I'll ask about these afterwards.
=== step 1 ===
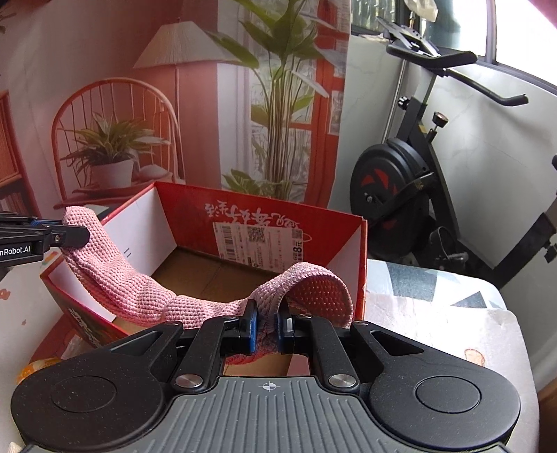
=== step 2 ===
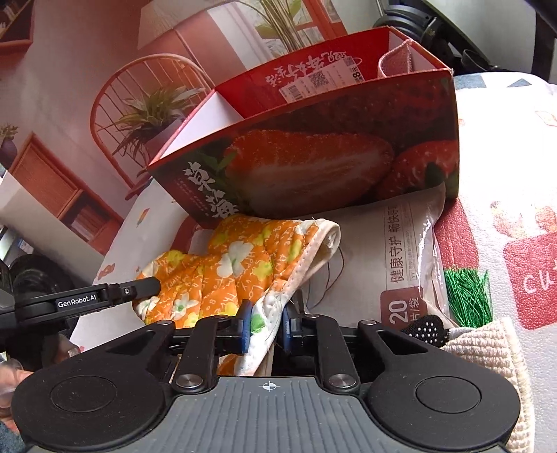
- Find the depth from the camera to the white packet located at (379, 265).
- about 16.7 cm
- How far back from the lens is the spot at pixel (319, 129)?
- about 18.3 cm
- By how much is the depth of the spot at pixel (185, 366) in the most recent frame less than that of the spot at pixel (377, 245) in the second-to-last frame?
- 98.4 cm
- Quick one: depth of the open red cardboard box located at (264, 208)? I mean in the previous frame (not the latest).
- about 33.0 cm
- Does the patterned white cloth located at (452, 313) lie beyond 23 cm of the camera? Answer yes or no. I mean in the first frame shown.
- yes
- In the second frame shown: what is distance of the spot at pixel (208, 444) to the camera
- about 3.7 cm
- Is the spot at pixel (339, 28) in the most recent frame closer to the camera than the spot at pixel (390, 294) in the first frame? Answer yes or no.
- no
